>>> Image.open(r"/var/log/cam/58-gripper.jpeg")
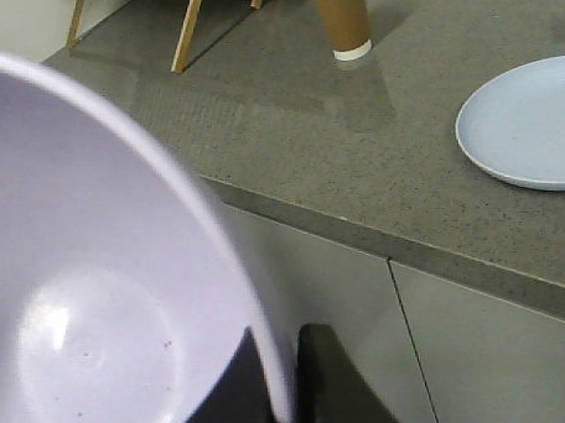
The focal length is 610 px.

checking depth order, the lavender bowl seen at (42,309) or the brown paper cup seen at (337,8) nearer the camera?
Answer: lavender bowl
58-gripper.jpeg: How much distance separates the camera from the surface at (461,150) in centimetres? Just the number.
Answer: 69.4
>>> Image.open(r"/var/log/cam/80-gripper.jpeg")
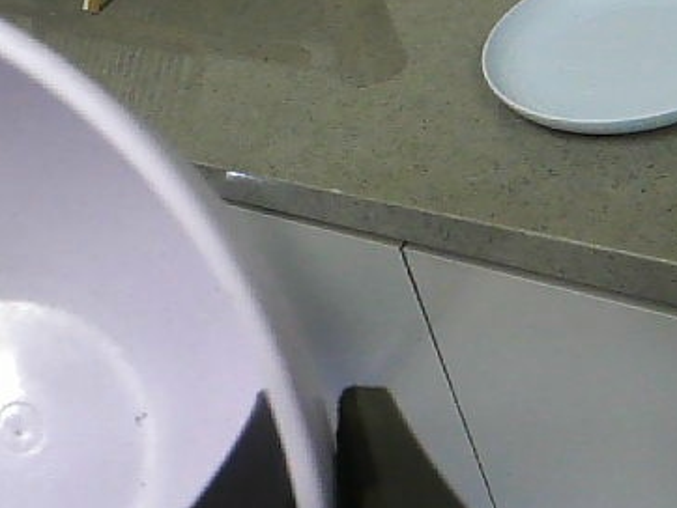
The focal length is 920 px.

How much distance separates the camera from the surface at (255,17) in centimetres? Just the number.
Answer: 99.9
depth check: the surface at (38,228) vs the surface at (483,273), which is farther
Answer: surface at (483,273)
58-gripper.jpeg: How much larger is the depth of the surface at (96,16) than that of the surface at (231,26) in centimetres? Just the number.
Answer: 27.3
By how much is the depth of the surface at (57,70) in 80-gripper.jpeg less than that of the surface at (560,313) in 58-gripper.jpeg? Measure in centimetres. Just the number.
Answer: 44.5
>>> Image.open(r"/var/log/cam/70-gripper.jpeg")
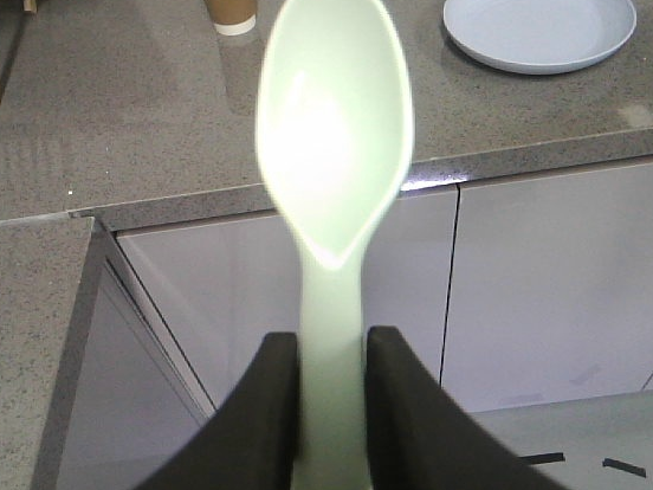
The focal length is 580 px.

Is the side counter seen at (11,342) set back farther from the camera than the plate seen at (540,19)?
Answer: No
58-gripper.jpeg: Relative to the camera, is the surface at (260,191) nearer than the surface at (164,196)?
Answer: No
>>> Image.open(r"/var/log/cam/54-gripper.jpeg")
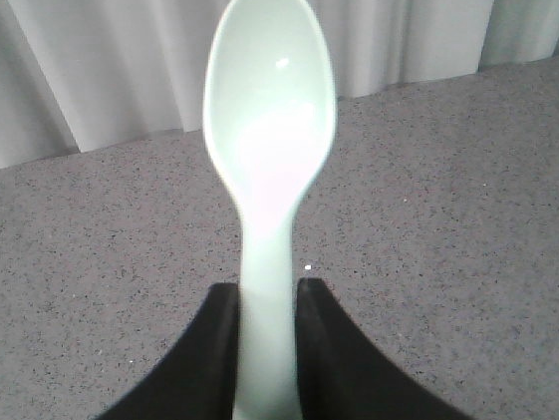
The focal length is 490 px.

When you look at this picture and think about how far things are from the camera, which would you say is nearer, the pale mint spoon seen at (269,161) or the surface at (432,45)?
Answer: pale mint spoon seen at (269,161)
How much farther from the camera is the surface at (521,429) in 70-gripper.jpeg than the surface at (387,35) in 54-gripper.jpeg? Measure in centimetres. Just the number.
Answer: 62.8
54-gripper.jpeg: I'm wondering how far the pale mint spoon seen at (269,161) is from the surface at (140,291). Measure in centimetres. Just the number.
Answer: 39.2
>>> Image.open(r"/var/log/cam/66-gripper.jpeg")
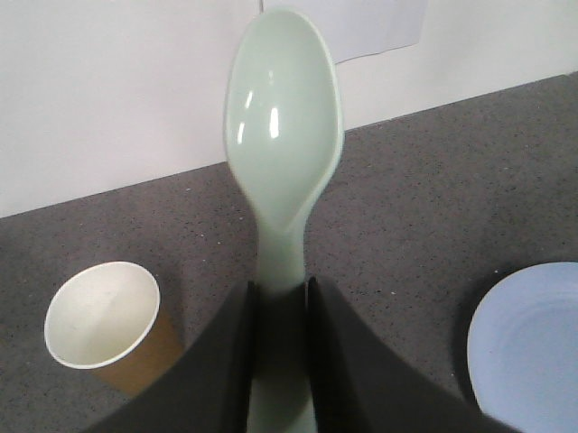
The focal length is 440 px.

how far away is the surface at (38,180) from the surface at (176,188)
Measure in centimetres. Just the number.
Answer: 17.0
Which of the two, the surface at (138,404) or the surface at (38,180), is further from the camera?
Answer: surface at (38,180)
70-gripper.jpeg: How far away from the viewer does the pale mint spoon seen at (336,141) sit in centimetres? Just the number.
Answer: 15.0
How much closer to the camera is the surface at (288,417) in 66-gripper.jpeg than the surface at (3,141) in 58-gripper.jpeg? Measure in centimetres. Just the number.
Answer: 3.0
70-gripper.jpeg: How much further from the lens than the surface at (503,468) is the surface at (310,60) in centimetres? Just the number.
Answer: 8.7
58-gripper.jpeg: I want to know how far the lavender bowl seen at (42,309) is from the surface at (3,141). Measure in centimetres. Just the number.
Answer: 4.8
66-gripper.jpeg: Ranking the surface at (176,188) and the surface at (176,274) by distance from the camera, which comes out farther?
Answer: surface at (176,188)
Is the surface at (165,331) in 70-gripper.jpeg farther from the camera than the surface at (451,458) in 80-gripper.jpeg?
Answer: No
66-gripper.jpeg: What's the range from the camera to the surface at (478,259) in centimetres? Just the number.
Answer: 47.6
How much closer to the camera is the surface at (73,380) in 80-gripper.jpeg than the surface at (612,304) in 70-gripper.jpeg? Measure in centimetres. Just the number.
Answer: 71.8
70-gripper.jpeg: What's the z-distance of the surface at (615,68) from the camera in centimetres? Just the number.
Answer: 66.0
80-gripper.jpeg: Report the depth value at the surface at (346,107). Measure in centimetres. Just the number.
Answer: 82.1
